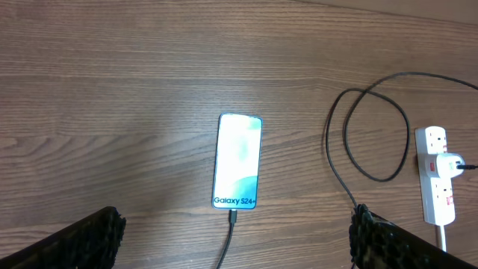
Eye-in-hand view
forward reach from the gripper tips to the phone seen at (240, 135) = 30.2 cm
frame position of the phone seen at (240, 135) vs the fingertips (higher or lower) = higher
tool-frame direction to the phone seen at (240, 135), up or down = down
